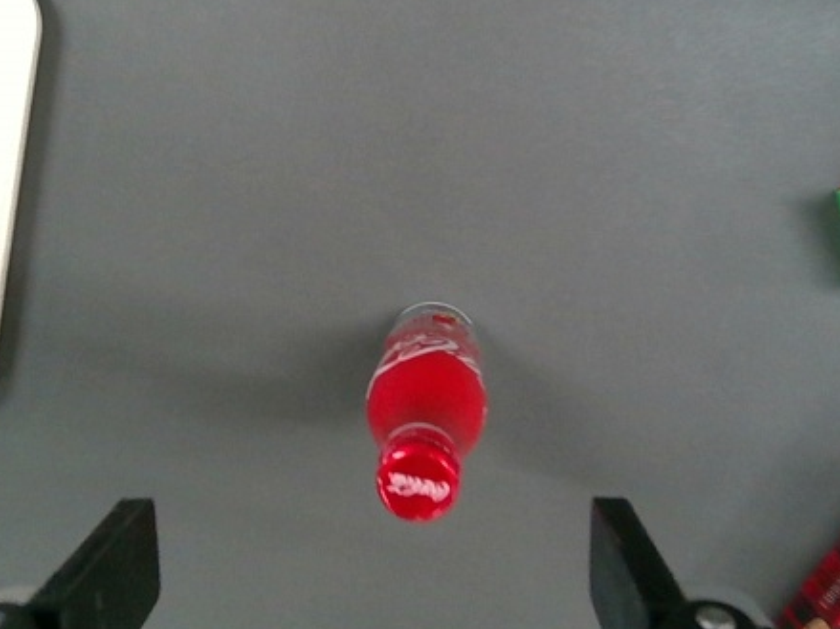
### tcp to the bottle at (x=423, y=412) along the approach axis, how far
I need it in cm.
12.5 cm.

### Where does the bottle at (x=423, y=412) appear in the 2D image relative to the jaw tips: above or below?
Above.

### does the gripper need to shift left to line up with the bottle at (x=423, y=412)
No.

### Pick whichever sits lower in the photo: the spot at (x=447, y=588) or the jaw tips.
The spot at (x=447, y=588).

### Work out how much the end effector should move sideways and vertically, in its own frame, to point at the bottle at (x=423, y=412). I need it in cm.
1.3 cm right, 2.1 cm down.

